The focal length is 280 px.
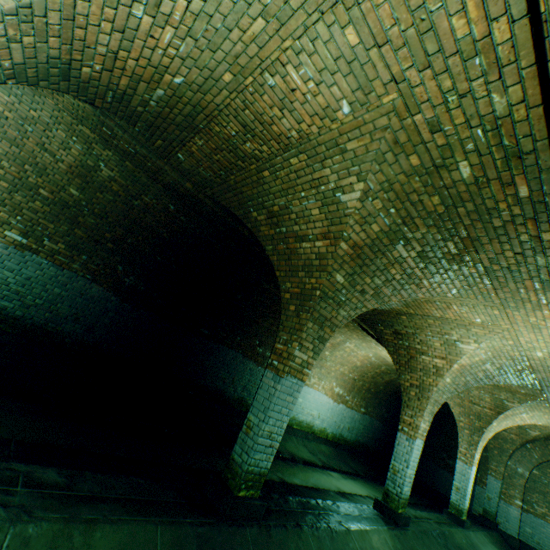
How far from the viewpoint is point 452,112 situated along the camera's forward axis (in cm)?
226

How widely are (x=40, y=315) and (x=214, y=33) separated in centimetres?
673

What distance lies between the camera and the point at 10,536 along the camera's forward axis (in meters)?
2.05

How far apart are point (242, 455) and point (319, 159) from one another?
4.10 meters

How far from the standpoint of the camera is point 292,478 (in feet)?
24.9

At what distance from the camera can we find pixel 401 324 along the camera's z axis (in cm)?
708

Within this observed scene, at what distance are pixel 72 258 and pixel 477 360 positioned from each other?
9793 millimetres

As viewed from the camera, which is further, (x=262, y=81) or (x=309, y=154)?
(x=309, y=154)

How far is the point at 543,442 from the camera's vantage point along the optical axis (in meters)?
11.8

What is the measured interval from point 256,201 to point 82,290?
4.99 m

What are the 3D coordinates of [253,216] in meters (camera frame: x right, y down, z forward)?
(-0.38, -1.06, 5.02)

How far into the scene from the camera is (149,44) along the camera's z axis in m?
2.62

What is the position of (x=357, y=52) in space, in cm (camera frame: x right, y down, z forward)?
(69, -184, 227)

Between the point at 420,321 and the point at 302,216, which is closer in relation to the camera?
the point at 302,216

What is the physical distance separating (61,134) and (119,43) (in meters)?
3.99

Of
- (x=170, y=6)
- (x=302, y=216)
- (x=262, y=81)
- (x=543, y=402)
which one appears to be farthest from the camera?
(x=543, y=402)

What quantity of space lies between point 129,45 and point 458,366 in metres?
8.26

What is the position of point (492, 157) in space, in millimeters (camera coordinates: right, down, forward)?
(1937, -1043, 2445)

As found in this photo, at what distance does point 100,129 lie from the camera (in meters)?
4.90

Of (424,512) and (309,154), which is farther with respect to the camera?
(424,512)

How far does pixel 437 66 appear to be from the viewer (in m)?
2.03

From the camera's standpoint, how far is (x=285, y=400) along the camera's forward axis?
408 cm

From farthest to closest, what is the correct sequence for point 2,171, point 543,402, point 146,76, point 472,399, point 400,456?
point 472,399, point 543,402, point 400,456, point 2,171, point 146,76
